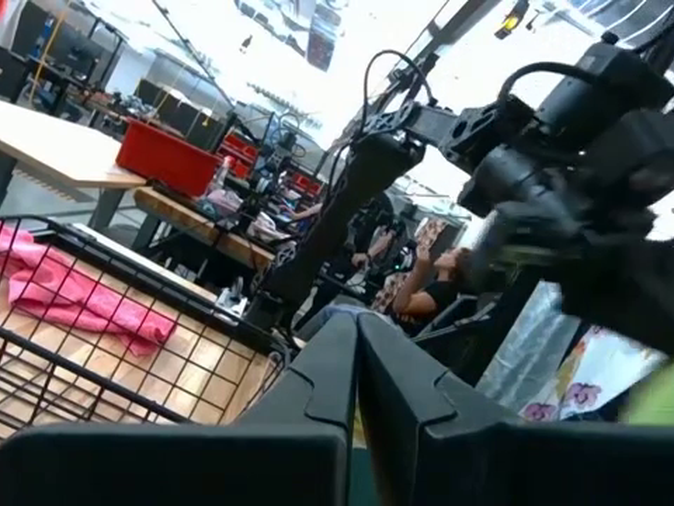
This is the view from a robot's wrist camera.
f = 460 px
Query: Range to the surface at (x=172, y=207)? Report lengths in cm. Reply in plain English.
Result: The surface at (x=172, y=207) has a depth from the camera of 174.0 centimetres.
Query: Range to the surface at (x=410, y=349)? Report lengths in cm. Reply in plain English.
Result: The surface at (x=410, y=349) has a depth from the camera of 8.3 centimetres.
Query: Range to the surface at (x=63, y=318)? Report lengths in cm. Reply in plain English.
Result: The surface at (x=63, y=318) has a depth from the camera of 51.1 centimetres.
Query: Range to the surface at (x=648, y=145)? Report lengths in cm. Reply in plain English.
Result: The surface at (x=648, y=145) has a depth from the camera of 26.4 centimetres.
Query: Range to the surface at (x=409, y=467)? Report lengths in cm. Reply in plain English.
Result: The surface at (x=409, y=467) has a depth from the camera of 6.7 centimetres.
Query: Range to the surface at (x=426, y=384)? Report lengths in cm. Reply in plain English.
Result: The surface at (x=426, y=384) has a depth from the camera of 7.0 centimetres.
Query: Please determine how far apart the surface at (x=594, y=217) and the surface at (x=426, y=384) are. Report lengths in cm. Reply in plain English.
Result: A string stretched from the surface at (x=594, y=217) to the surface at (x=426, y=384) would measure 26.2 centimetres.
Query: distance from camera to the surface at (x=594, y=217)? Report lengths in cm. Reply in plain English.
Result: The surface at (x=594, y=217) is at a depth of 28.5 centimetres.
